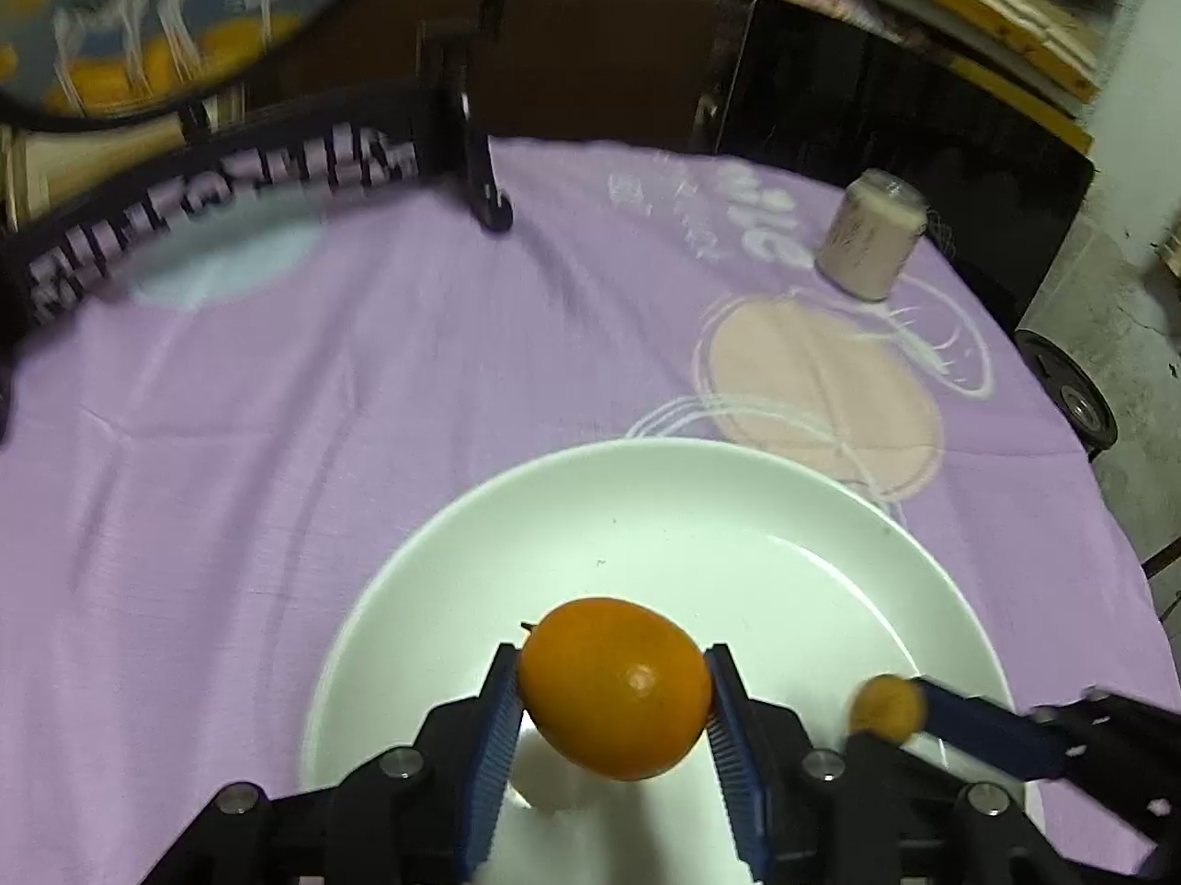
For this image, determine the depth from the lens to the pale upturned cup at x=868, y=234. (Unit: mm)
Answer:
337 mm.
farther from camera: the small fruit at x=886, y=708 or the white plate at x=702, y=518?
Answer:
My answer is the white plate.
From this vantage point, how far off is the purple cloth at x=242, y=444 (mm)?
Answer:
Depth: 221 mm.
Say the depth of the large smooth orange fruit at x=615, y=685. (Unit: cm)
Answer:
It's about 10.0 cm away.
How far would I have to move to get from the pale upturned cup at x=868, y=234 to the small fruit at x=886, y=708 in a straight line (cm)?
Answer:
I'd say 33.3 cm.
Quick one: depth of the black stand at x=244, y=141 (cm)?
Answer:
The camera is 23.5 cm from the black stand at x=244, y=141.
